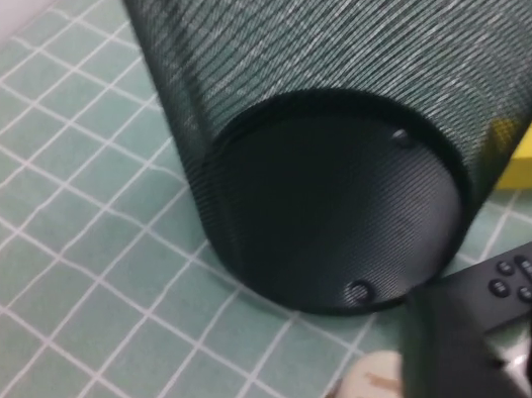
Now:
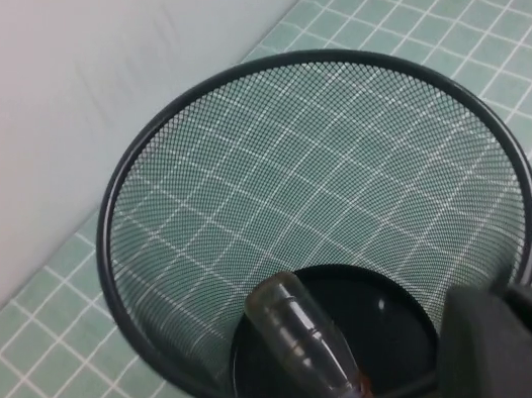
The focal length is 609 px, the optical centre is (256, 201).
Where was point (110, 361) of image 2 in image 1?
[19, 194]
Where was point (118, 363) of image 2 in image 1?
[30, 196]
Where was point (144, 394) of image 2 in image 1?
[65, 229]
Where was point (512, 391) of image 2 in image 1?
on the gripper
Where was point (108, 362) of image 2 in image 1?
[17, 196]
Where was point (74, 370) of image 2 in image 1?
out of view
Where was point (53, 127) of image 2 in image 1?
out of view
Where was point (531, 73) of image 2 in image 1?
out of view
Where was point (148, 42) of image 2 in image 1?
out of view
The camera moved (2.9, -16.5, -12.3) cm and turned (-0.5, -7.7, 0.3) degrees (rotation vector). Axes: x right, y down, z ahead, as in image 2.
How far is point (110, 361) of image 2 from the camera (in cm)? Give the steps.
Same point in image 1: (19, 194)
Lens distortion: small
Corrected for the turn = (19, 194) rotated by (0.5, 7.7, -0.3) degrees = (109, 190)
Disparity in y = 190 - 361 = -171 px
Pixels from centre = 190 - 201 = -11 px
Depth = (focal length · move down - pixels from centre · move ahead) / disparity = (609 · (-16.5) - (-11) · (-12.3)) / (-171) = (-10048.5 - 135.3) / (-171) = -10183.8 / (-171) = 59.6 cm
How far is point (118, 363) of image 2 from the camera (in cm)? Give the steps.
Same point in image 1: (30, 196)
Lens distortion: small
Corrected for the turn = (30, 196) rotated by (0.5, 7.7, -0.3) degrees = (119, 192)
Disparity in y = 192 - 363 = -171 px
Pixels from centre = 192 - 201 = -9 px
Depth = (focal length · move down - pixels from centre · move ahead) / disparity = (609 · (-16.5) - (-9) · (-12.3)) / (-171) = (-10048.5 - 110.7) / (-171) = -10159.2 / (-171) = 59.4 cm
